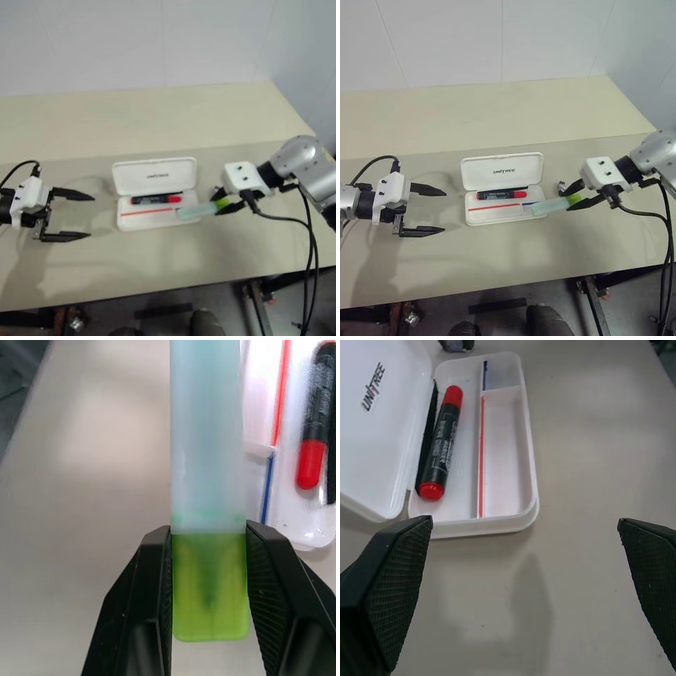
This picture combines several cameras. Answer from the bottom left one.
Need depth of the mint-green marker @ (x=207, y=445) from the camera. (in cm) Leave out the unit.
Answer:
8.8
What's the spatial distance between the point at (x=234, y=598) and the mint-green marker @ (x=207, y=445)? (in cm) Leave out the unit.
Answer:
4.9
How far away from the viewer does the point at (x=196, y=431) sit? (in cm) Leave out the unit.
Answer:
8.9
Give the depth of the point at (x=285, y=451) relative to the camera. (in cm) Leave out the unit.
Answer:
19.9
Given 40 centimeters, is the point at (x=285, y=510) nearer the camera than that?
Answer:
Yep.
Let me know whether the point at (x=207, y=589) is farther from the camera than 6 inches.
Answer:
Nope.
